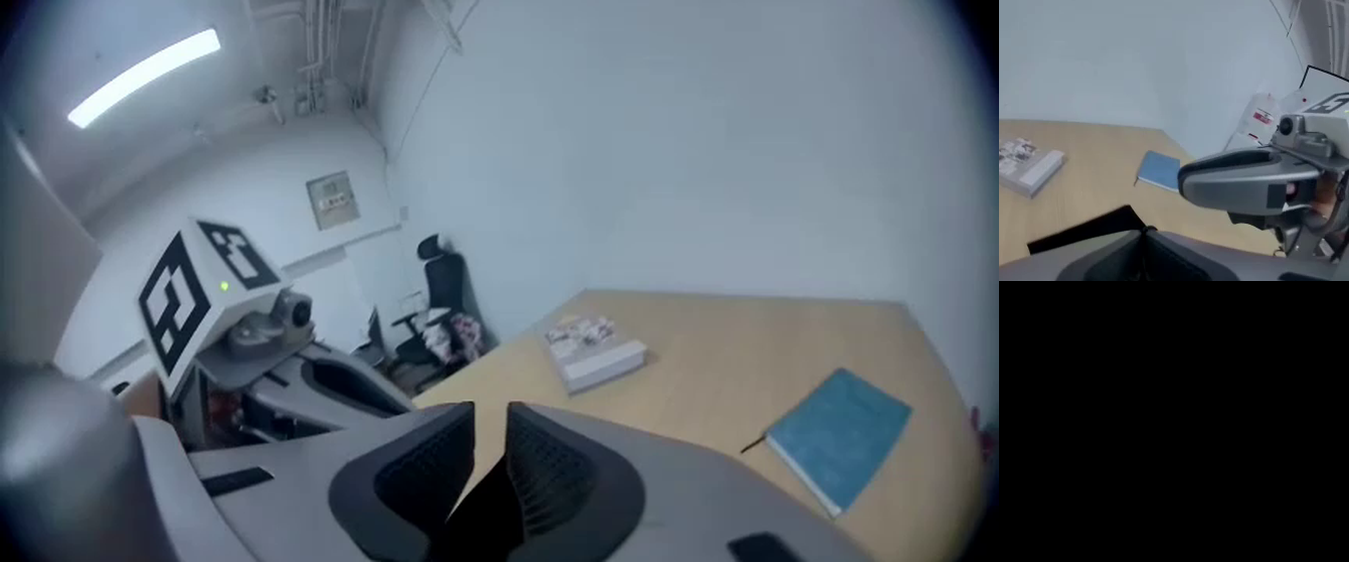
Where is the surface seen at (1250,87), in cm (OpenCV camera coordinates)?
(73.8, -50.9, 140.1)

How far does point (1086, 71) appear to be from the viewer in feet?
1.98

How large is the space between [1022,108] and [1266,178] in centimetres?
84.8

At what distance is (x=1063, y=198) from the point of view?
0.28 m

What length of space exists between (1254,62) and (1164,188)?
1.40 m

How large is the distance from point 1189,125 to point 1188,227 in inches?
33.95

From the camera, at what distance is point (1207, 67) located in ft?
3.31

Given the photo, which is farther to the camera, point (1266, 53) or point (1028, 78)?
point (1266, 53)

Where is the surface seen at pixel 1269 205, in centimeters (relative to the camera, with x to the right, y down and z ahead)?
(6.6, 4.1, 9.1)

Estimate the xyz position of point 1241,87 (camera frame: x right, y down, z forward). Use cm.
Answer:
(59.5, -47.1, 131.3)

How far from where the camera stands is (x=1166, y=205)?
0.41 metres

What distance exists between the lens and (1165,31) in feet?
2.40

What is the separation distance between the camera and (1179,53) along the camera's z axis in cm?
84.4

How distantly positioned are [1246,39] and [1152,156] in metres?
1.20

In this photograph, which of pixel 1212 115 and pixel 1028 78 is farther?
pixel 1212 115

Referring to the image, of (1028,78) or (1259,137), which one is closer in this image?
(1028,78)

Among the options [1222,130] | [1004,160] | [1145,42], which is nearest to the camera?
[1004,160]

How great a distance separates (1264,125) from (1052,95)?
5.602 ft

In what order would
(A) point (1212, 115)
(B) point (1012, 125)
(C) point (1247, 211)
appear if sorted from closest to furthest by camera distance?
(C) point (1247, 211) → (B) point (1012, 125) → (A) point (1212, 115)

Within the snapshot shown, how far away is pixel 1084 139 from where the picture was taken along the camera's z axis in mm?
545

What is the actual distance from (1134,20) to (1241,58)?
890mm

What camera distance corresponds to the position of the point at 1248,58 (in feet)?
3.95

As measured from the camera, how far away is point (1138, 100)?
83.1cm
